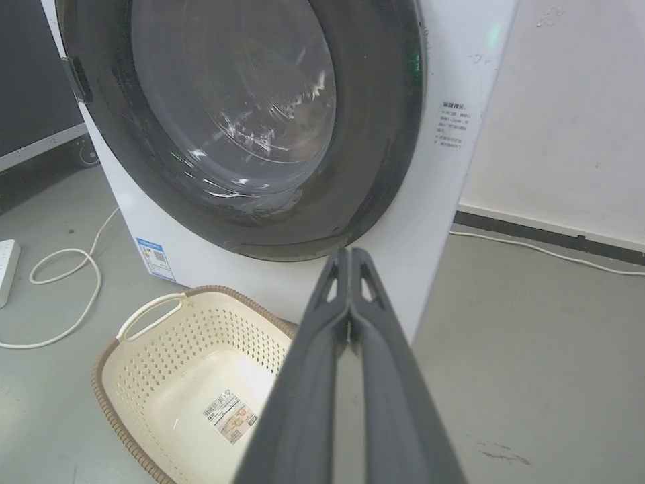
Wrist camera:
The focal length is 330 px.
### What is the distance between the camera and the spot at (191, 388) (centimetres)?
60 cm

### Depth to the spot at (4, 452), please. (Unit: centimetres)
52 cm

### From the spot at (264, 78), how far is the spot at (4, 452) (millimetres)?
706 mm

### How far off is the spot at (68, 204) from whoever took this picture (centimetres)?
107 cm

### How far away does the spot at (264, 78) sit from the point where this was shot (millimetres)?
431 mm

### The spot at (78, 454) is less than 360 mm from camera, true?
No

